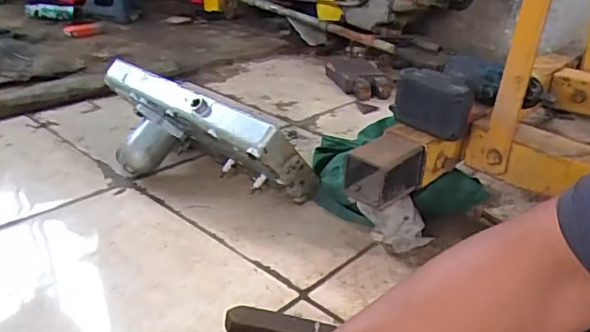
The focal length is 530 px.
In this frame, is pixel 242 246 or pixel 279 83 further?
pixel 279 83

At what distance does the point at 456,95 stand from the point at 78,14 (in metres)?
1.52

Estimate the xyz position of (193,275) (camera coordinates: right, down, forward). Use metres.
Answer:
(-0.132, 0.142, 0.707)

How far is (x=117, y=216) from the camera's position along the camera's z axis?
2.667ft

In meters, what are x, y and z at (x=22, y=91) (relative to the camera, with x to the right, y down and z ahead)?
(-0.562, -0.155, 1.132)

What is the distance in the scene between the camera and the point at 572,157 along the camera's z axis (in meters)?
0.70

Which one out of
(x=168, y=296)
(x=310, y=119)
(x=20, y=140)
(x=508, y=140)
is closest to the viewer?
(x=168, y=296)

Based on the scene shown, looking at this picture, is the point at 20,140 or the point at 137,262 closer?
the point at 137,262

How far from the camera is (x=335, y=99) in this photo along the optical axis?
133.5 cm

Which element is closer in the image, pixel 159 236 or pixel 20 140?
pixel 159 236

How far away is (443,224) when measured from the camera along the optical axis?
2.621 ft

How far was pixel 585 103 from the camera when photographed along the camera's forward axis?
41.35 inches

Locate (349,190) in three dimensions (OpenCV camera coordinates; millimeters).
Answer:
(72, 33, 703)

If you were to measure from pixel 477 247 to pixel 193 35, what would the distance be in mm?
1588

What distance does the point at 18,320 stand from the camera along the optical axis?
24.49 inches

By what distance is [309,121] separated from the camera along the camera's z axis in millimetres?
1204

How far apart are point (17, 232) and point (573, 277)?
2.416 ft

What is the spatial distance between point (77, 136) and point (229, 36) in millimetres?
771

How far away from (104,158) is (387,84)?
2.337 ft

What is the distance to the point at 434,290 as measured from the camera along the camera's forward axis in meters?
0.35

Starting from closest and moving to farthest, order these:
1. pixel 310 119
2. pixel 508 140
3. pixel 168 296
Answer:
1. pixel 168 296
2. pixel 508 140
3. pixel 310 119

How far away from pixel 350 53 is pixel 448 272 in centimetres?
135.7

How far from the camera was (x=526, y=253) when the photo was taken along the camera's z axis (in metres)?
0.33
